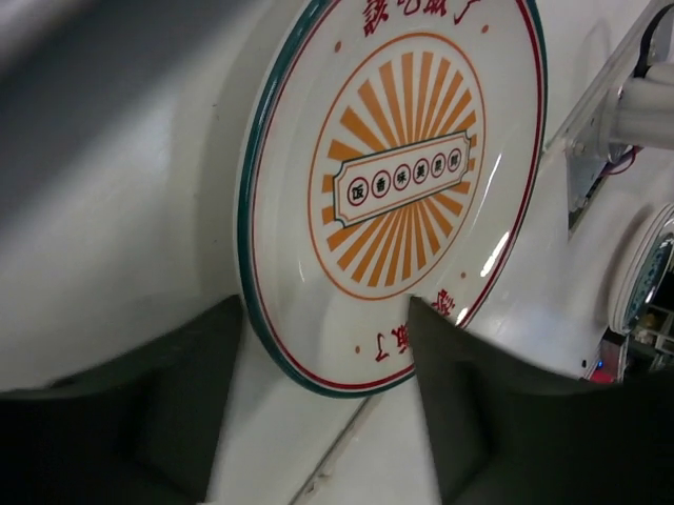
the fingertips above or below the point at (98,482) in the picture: above
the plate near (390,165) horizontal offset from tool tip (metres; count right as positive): 0.029
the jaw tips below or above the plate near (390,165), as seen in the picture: below
